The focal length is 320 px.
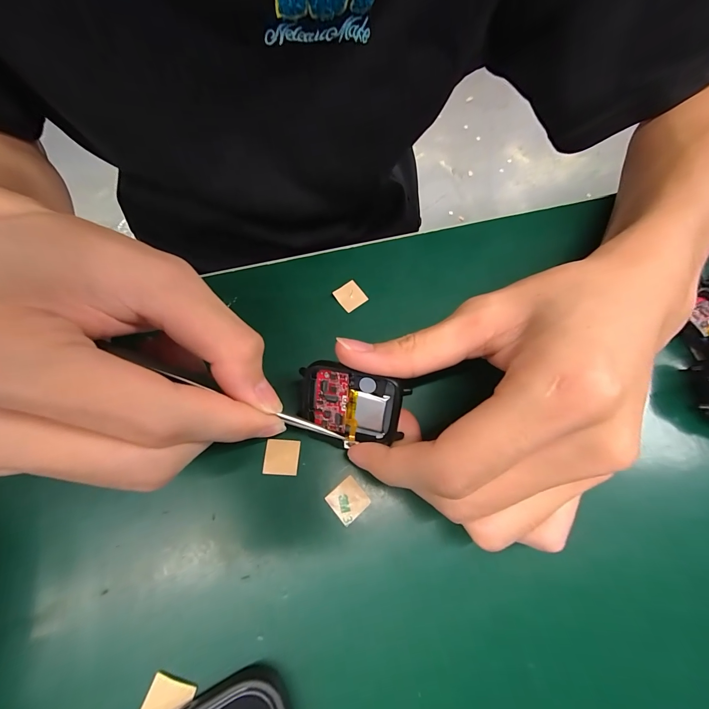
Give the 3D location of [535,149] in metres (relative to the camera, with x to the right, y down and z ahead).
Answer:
(0.837, -0.949, 1.473)

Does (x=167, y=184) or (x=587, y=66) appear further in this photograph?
(x=167, y=184)

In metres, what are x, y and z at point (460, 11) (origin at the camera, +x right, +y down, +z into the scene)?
(0.062, -0.201, 0.187)

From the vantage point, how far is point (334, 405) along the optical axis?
0.143 metres

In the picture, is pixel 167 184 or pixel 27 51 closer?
pixel 27 51

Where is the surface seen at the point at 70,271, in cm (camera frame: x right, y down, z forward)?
(-9.1, -2.7, 10.2)

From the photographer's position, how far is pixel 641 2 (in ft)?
0.593

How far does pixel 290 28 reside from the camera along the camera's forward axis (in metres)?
0.199

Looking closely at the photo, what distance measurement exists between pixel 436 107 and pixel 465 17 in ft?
0.169

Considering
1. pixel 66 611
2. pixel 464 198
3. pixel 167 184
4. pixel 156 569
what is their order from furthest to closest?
pixel 464 198
pixel 167 184
pixel 156 569
pixel 66 611

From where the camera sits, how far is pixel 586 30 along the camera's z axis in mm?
186

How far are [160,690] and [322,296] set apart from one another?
17.5 cm

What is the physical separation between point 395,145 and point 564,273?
0.640 feet

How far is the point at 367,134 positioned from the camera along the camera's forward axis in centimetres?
25.5

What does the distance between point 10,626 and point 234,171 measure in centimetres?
32.1

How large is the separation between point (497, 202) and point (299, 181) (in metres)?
1.269

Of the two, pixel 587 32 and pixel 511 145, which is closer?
pixel 587 32

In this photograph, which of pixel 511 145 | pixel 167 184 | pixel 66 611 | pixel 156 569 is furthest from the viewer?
pixel 511 145

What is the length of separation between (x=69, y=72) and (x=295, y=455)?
0.289 meters

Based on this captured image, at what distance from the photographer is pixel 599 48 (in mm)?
194

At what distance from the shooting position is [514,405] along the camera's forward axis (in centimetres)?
9.6

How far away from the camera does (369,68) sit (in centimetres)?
22.1

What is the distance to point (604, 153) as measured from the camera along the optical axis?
56.01 inches
